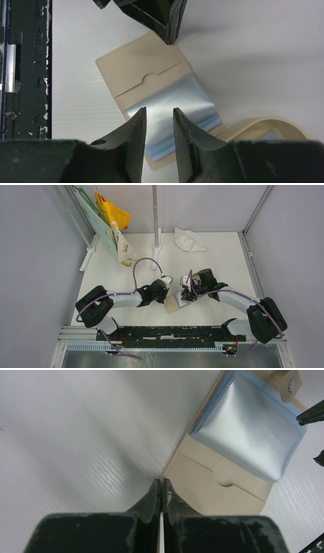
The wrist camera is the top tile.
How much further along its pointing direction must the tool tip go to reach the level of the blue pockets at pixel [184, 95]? Around 4.3 cm to go.
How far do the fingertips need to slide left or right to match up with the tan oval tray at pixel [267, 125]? Something like 12.3 cm to the right.
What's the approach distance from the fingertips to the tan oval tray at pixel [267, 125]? Approximately 0.7 cm.
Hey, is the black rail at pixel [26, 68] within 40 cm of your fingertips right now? yes
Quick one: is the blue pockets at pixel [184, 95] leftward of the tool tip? no
